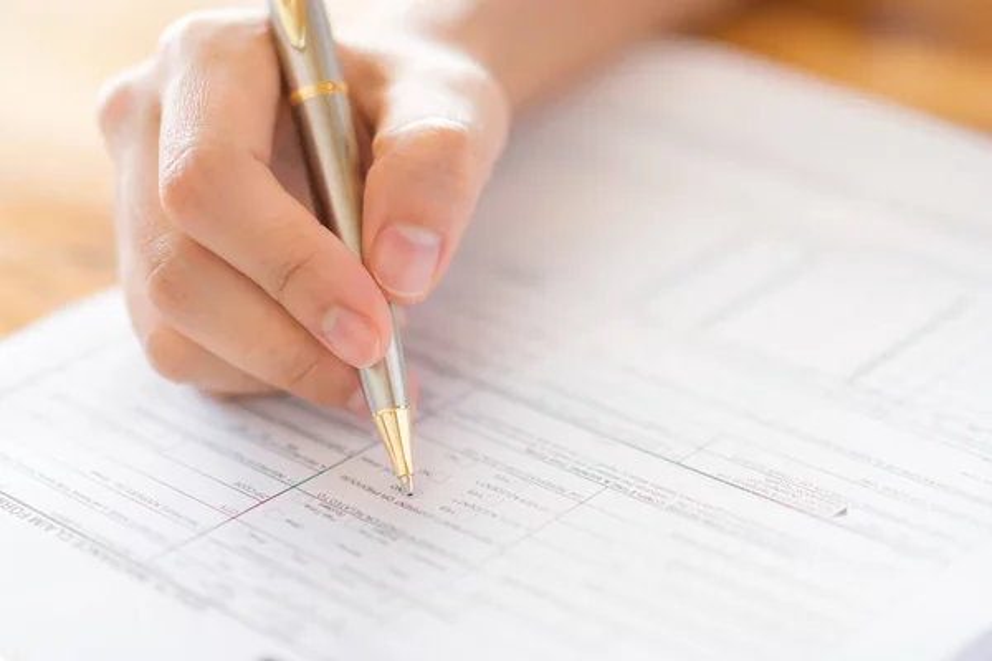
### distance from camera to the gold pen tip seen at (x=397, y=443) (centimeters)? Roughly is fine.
Approx. 37cm

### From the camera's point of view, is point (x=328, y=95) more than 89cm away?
No

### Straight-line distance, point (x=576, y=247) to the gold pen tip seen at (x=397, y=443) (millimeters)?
Approx. 100mm

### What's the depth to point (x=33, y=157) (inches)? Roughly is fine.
Approx. 20in

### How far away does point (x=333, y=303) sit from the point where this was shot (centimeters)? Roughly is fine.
Approx. 37cm

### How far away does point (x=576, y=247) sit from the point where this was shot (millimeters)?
Approx. 457mm

